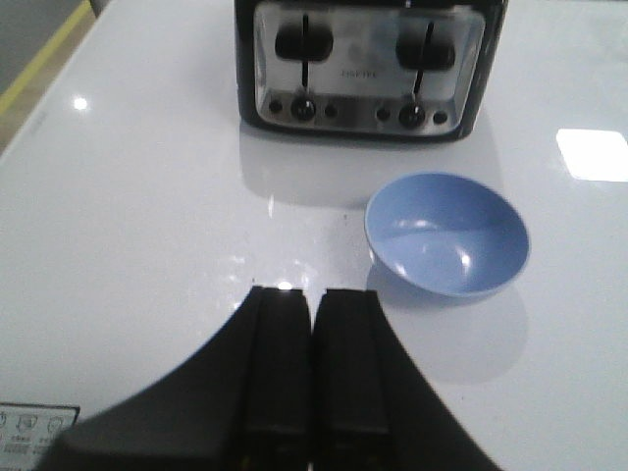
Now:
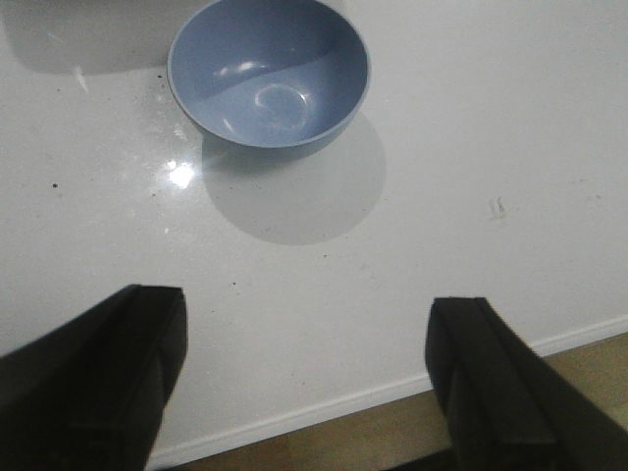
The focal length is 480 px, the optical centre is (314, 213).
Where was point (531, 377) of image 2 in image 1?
on the gripper
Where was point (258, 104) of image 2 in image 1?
[425, 254]
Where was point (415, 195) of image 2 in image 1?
[555, 369]
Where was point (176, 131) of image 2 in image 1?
[350, 260]
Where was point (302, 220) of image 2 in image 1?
[446, 362]
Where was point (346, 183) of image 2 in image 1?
[490, 340]
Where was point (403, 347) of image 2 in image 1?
out of view
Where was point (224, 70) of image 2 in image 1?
[403, 222]
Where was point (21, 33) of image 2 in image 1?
[252, 165]
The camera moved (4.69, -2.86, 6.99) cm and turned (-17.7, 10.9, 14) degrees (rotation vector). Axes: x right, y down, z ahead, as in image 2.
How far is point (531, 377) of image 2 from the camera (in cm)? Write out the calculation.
In image 1: it moves with the camera, so can't triangulate
Estimated depth ≈ 8.3 cm
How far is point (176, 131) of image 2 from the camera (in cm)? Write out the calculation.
In image 1: (350, 260)
Lens distortion: small
With the camera's turn undone = (350, 260) rotated by (17.7, -10.9, -14) degrees = (250, 112)
Shift in x = 250 - 176 = 74 px
Pixels from centre = 250 - 314 = -64 px
Depth = (focal length × move right - pixels from centre × move ahead) / shift = (480 × 4.69 - (-64) × 6.99) / 74 = (2251.2 - (-447.36)) / 74 = 2698.56 / 74 = 36.5 cm
